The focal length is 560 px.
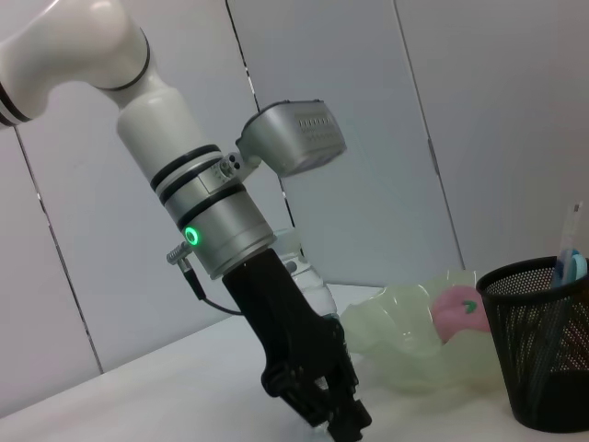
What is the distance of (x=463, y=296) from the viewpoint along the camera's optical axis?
59.0 centimetres

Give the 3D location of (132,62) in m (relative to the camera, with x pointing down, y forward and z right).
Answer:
(-0.114, 0.400, -0.120)

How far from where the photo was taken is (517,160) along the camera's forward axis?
61.2 cm

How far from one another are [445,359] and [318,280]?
12.8cm

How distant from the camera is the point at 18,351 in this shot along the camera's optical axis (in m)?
0.827

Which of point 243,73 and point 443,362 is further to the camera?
point 243,73

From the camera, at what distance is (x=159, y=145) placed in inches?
15.64

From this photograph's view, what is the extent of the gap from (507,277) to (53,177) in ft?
2.249

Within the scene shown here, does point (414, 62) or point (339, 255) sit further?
point (339, 255)

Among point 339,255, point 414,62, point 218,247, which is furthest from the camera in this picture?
point 339,255

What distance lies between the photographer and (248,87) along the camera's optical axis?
102.2 centimetres

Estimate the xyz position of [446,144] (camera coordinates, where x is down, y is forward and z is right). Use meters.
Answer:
(-0.096, 0.687, 0.179)

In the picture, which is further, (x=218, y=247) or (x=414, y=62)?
(x=414, y=62)

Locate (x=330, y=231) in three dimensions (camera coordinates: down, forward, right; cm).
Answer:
(1.6, 96.9, 5.3)

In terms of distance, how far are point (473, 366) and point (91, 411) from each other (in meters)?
0.490

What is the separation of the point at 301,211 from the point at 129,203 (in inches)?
11.95

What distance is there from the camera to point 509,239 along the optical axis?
2.143 ft

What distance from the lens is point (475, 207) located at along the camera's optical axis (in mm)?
682

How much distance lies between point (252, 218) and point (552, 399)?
24.5cm

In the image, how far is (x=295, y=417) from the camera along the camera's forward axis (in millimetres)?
533

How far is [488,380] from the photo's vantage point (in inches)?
19.54

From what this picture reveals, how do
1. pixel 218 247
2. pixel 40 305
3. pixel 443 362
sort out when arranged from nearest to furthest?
pixel 218 247 < pixel 443 362 < pixel 40 305

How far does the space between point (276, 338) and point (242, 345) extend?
437 millimetres
